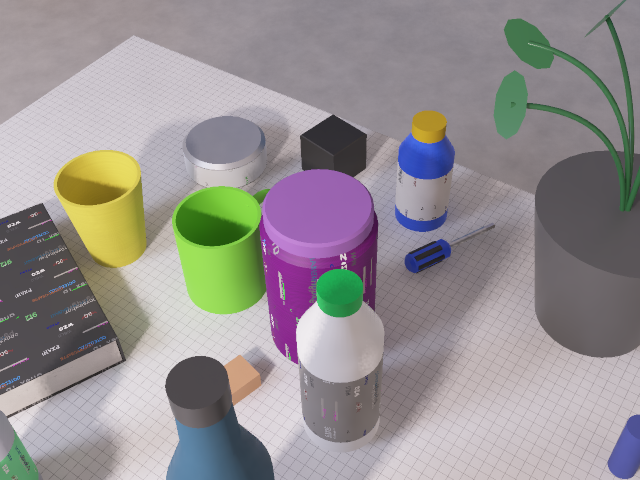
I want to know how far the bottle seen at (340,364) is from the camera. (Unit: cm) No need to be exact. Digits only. 52
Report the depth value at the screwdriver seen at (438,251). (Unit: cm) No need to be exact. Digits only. 72
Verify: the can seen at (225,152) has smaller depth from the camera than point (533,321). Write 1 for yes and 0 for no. 0
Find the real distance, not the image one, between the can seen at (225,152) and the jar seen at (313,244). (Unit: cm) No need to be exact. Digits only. 28
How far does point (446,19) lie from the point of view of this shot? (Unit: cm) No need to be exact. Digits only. 224
